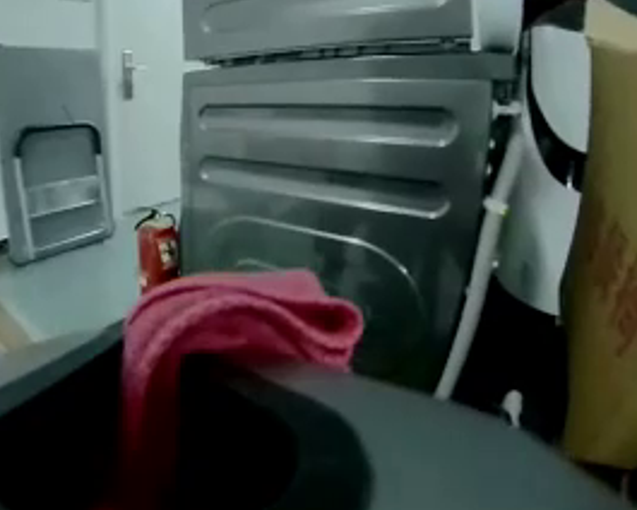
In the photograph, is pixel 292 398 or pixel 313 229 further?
pixel 313 229

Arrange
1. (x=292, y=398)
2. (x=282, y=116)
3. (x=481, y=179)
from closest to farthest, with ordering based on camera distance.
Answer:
(x=292, y=398)
(x=481, y=179)
(x=282, y=116)

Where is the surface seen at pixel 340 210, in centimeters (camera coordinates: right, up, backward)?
(3.3, 6.4, -56.2)

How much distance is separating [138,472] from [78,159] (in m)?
1.872

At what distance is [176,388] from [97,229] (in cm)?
198.8

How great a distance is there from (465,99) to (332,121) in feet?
0.576

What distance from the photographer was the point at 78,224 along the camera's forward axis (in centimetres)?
160.2

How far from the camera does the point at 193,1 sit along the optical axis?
0.505 m

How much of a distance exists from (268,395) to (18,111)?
179.0 cm

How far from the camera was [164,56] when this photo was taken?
6.801 ft

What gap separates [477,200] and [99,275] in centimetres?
153.5

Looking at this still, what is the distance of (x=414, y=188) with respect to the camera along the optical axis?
0.512 meters

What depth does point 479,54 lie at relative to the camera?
0.425 metres

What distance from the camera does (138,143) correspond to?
82.03 inches

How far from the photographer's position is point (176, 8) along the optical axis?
2037mm

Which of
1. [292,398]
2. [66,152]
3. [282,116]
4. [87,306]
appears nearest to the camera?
[292,398]

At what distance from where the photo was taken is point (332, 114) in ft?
1.676

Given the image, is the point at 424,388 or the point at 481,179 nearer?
the point at 481,179

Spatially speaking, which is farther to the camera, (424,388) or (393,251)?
(424,388)

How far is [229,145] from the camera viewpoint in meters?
0.592

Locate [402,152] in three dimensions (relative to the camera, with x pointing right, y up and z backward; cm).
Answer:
(11.6, 12.9, -49.9)

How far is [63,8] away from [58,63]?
0.429 m

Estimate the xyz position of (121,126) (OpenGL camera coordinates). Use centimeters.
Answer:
(-118.5, 78.2, -192.2)
